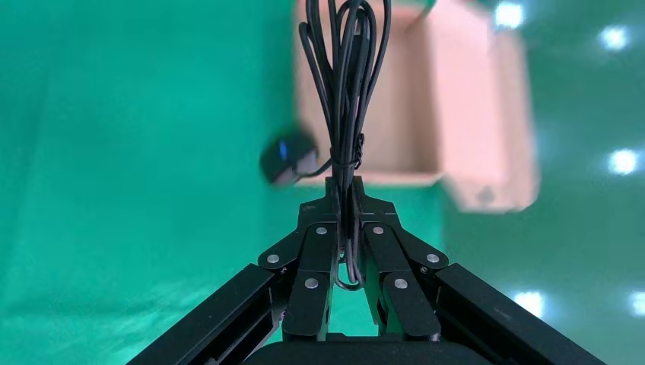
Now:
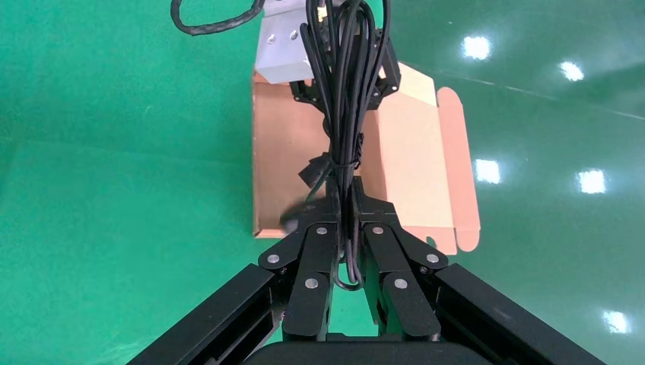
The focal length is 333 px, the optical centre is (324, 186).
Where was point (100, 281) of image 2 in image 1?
[145, 214]
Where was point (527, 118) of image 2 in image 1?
[609, 53]
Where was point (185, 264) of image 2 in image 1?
[233, 199]
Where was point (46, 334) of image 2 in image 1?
[94, 266]
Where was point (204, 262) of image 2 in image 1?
[254, 199]
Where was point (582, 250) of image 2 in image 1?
out of view
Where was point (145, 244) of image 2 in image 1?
[191, 176]
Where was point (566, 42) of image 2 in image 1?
out of view
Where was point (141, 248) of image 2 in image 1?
[187, 180]
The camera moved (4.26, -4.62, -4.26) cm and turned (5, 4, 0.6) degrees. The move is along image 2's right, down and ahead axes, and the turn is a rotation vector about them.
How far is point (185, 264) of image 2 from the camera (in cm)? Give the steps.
Same point in image 1: (233, 199)
Lens distortion: small
Corrected for the turn = (233, 199) rotated by (-5, -4, -0.6) degrees = (207, 230)
Shift in y = 230 - 264 = -34 px
Pixels from centre = 230 - 186 = 44 px
Depth = (focal length × move down - pixels from centre × move ahead) / shift = (333 × (-4.62) - 44 × (-4.26)) / (-34) = (-1538.46 - (-187.44)) / (-34) = -1351.02 / (-34) = 39.7 cm
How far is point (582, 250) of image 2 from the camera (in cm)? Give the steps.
Same point in image 1: out of view, so can't triangulate
Depth by eye ≈ 63.8 cm
